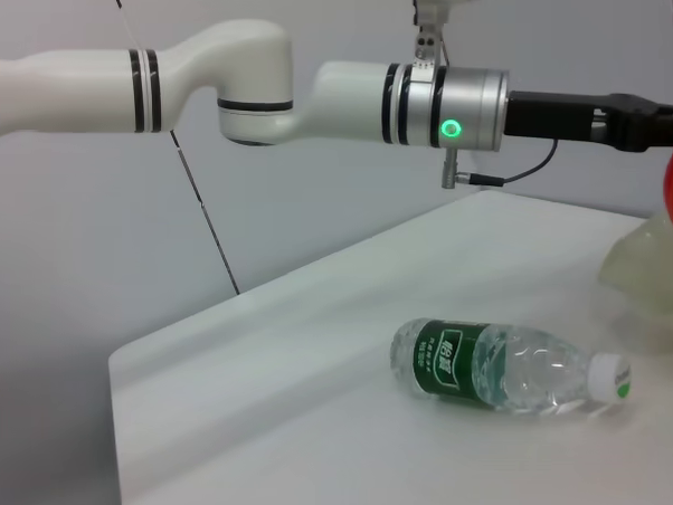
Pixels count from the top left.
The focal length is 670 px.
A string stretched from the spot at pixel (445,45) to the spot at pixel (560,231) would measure 35.2 cm.
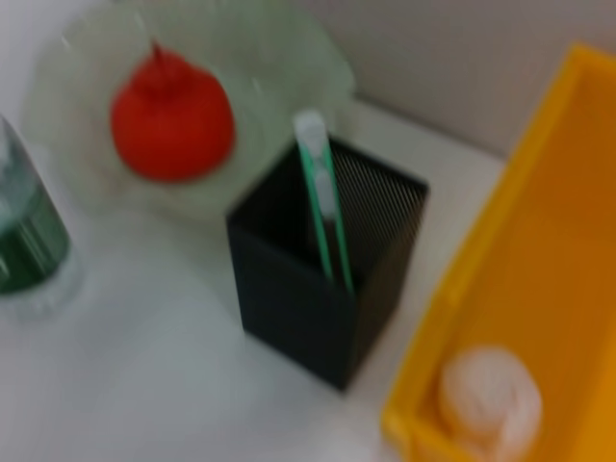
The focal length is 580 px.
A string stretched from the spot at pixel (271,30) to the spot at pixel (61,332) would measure 26.5 cm.
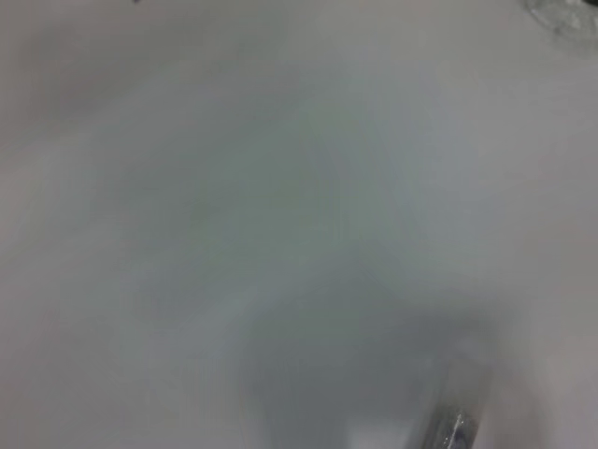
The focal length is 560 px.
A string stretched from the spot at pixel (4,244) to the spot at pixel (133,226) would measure 4.8 cm.
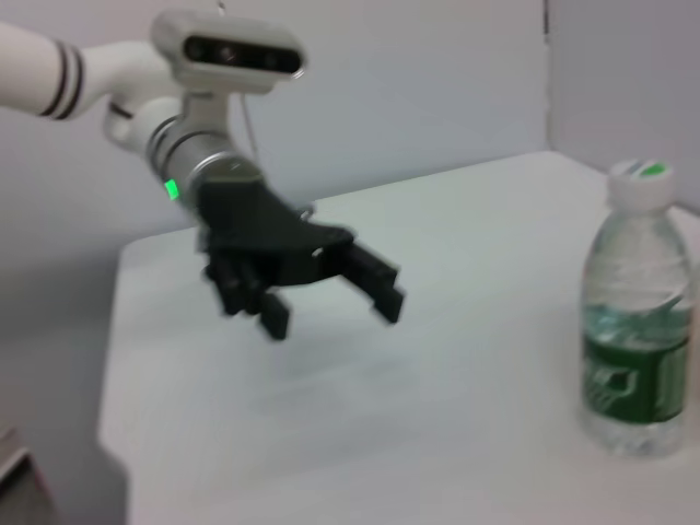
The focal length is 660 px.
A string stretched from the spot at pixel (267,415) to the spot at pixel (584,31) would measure 59.8 cm.
